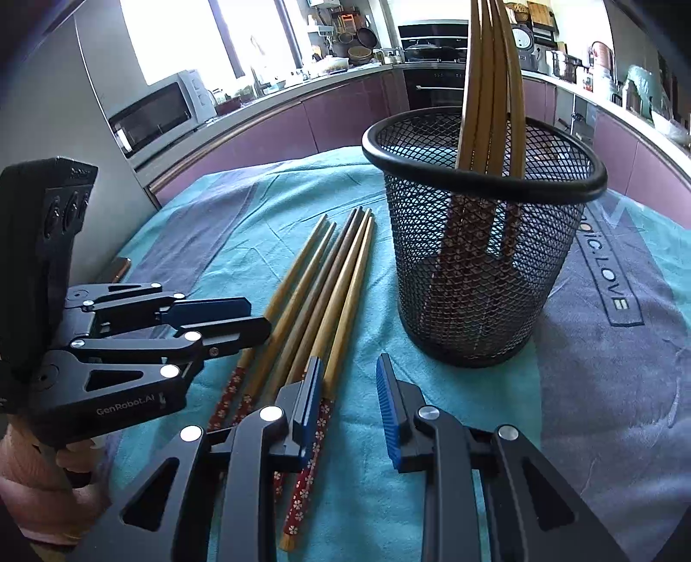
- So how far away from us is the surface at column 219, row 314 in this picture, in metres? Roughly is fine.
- 0.15 metres.
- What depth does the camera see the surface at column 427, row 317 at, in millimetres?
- 114 millimetres.
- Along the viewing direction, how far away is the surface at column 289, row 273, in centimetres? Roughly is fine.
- 18 centimetres.
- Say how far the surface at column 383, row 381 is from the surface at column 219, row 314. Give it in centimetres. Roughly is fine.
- 11 centimetres.
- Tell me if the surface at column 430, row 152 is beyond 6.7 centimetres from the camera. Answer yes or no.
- Yes.
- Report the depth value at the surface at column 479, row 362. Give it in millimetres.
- 115 millimetres.
